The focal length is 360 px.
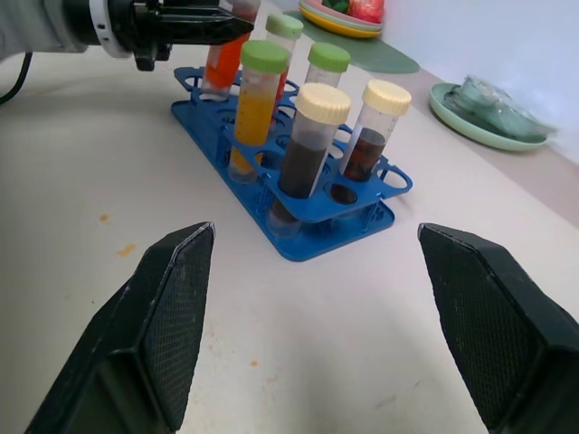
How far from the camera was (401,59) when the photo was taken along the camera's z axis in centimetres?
76.2

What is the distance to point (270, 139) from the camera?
30.8 cm

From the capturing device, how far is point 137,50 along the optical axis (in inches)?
11.53

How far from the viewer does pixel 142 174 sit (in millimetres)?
303

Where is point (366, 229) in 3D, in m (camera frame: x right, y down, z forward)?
(0.070, 0.011, 0.314)

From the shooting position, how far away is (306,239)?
0.29 metres

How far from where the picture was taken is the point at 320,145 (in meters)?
0.23

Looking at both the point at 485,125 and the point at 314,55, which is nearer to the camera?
the point at 314,55

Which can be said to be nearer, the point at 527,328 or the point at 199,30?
the point at 527,328

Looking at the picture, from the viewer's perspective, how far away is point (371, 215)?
30.3 centimetres

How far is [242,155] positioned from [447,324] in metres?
0.24

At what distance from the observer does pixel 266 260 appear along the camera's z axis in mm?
267

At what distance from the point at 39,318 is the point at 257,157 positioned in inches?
7.21

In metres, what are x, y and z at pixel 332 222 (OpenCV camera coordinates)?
(0.039, 0.005, 0.312)

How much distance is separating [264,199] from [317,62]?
0.12 meters

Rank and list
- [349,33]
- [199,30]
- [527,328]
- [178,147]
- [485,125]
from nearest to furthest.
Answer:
[527,328], [199,30], [178,147], [485,125], [349,33]

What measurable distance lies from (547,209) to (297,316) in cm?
38.3

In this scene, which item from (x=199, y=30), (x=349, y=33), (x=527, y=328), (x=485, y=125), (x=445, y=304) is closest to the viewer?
(x=527, y=328)

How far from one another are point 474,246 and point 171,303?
6.5 centimetres

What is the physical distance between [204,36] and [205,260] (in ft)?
0.85

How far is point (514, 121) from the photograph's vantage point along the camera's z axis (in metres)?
0.52

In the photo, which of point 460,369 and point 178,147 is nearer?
point 460,369

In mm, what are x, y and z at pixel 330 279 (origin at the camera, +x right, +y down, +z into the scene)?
(33, 47, 269)
